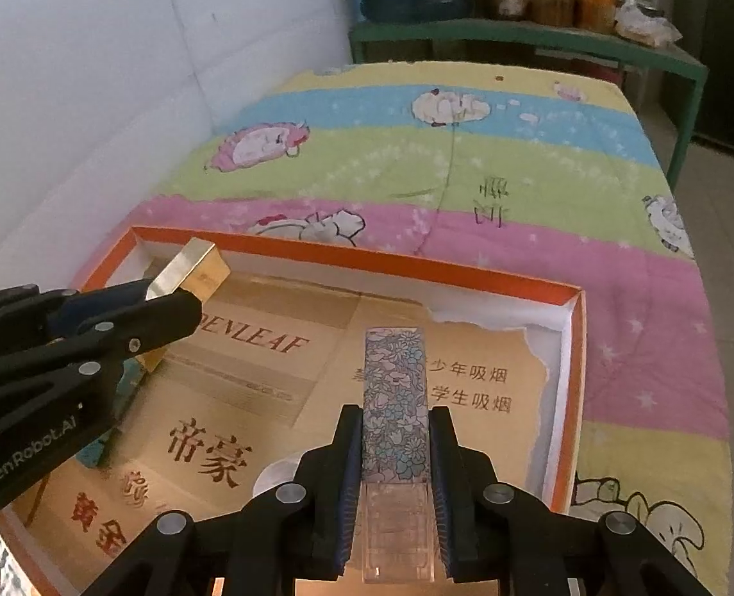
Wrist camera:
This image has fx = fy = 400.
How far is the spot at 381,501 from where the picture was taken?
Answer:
0.097 m
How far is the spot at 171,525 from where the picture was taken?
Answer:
0.063 m
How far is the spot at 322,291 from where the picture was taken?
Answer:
0.220 m
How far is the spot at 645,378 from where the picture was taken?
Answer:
0.156 m
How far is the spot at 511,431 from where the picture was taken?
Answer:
0.150 m
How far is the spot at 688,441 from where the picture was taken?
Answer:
0.129 m
